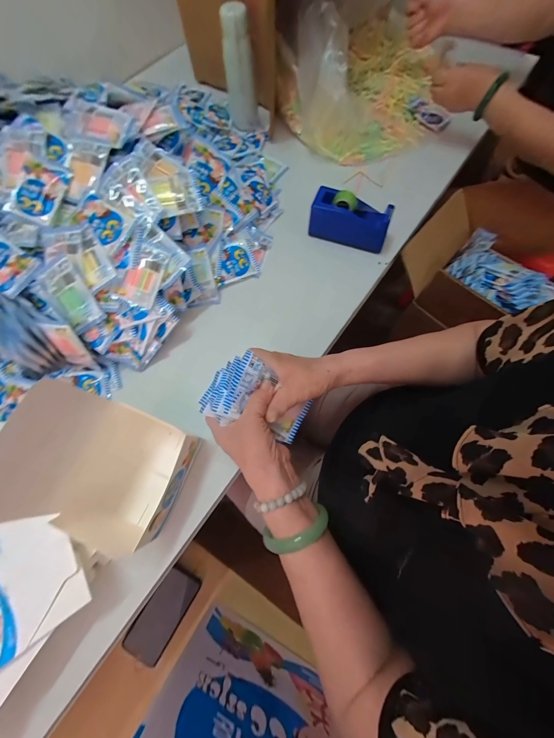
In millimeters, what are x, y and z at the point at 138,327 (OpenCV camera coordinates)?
(-217, -65, 417)

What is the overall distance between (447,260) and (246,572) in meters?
0.869

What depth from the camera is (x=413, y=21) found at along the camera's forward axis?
23.84 inches

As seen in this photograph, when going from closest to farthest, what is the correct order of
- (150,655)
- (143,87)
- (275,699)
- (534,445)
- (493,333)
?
1. (534,445)
2. (493,333)
3. (275,699)
4. (150,655)
5. (143,87)

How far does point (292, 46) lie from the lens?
0.575 metres

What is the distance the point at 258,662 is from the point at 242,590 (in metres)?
0.118

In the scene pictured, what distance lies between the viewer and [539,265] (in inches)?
28.40

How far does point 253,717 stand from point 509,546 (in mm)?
424

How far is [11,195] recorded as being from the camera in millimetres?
395

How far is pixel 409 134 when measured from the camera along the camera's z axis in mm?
623

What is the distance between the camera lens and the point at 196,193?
42.3 cm

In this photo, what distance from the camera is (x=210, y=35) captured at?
0.639 m

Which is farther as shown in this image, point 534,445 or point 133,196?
point 133,196

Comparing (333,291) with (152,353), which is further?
(333,291)

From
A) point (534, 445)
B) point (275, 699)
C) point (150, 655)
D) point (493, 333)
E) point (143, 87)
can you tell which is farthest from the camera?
point (143, 87)

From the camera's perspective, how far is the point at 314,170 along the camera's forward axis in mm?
635

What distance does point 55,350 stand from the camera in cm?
41.3

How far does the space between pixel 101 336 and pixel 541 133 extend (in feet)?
3.029

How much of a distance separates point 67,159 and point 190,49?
23.22 inches

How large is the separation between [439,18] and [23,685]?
4.321 feet

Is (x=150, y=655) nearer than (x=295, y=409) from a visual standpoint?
No

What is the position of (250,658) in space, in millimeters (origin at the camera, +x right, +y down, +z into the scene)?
(-44, 477, 437)

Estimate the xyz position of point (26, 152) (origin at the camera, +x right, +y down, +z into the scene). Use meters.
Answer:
(-0.378, -0.326, 0.401)
